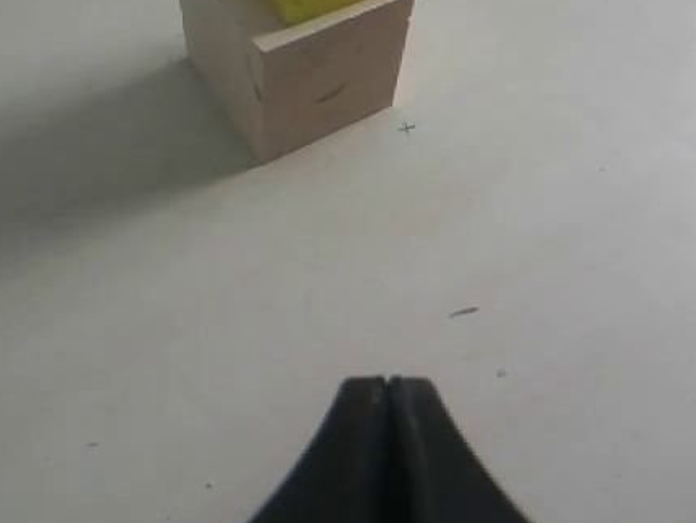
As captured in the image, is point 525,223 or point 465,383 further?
point 525,223

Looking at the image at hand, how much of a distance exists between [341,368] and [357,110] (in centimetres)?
13.3

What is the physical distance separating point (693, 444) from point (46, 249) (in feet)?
0.957

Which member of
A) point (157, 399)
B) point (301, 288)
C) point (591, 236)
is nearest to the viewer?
point (157, 399)

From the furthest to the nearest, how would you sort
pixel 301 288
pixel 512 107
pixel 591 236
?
pixel 512 107, pixel 591 236, pixel 301 288

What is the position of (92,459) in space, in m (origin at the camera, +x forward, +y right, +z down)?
(0.317, -0.098, 0.076)

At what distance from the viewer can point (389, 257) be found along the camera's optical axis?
36.9cm

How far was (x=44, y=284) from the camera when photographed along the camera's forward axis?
351mm

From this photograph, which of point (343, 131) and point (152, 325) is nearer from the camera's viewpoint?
point (152, 325)

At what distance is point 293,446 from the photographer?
324mm

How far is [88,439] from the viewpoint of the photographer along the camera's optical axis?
32.1cm

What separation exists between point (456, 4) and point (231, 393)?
10.24 inches

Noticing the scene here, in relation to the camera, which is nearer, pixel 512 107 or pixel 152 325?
pixel 152 325

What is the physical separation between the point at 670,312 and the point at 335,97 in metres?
0.186

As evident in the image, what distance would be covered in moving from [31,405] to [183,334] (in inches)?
2.48

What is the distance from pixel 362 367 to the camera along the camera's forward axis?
1.122 ft

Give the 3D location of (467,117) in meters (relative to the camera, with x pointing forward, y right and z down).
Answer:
(0.413, 0.063, -0.076)

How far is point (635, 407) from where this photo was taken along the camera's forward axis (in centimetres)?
34.2

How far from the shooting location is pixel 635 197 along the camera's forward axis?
0.396 metres

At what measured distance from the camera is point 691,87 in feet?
1.425

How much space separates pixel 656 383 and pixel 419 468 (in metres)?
0.290

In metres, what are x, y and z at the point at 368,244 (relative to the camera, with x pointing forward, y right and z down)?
(0.371, 0.010, -0.008)

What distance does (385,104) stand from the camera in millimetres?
405
